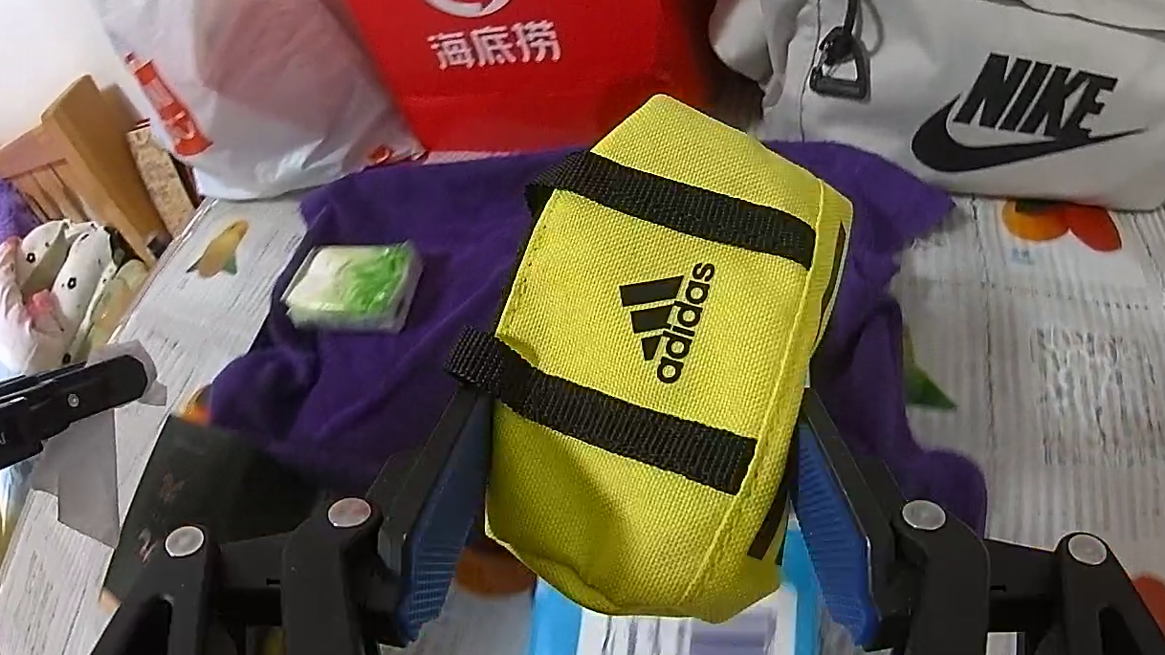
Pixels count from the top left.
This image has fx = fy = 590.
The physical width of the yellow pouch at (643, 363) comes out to 2.5 inches.
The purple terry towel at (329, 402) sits 11.3 inches from the camera.
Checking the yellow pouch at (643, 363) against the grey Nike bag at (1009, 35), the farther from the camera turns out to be the grey Nike bag.
